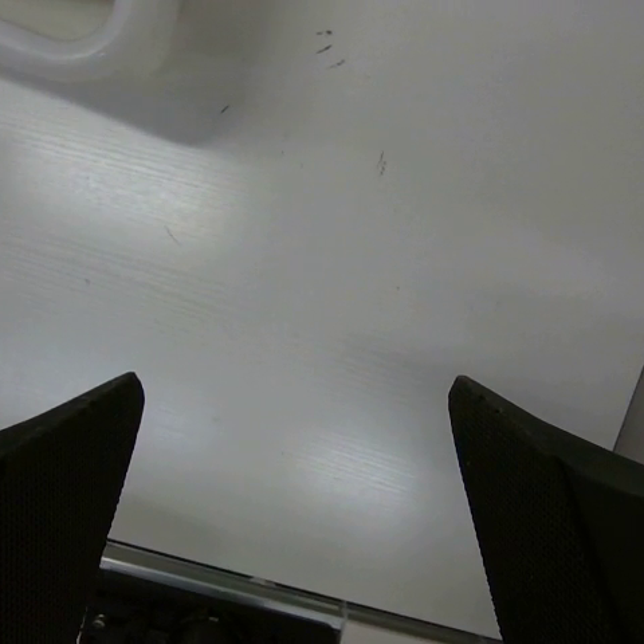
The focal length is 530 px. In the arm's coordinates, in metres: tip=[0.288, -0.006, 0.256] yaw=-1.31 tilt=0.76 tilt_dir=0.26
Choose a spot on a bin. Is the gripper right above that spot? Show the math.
Bin: pixel (129, 40)
Where the gripper would land: (310, 308)
Error right in the image ≈ -0.084 m
Error up in the image ≈ 0.140 m
Image right, in the arm's axes = (cos(yaw), sin(yaw)) = (cos(-1.31), sin(-1.31)) = (0.258, -0.966)
Image up, in the arm's axes = (-sin(yaw), cos(yaw)) = (0.966, 0.258)
Move = error right × image right + error up × image up = -0.084 × (0.258, -0.966) + 0.140 × (0.966, 0.258) = (0.114, 0.117) m
Goal = tip + move = (0.288, -0.006) + (0.114, 0.117) = (0.402, 0.111) m
Length of the move = √(0.114² + 0.117²) = 0.163 m
Lined up (within 0.02 m)? 0.163 ≥ 0.02, so no
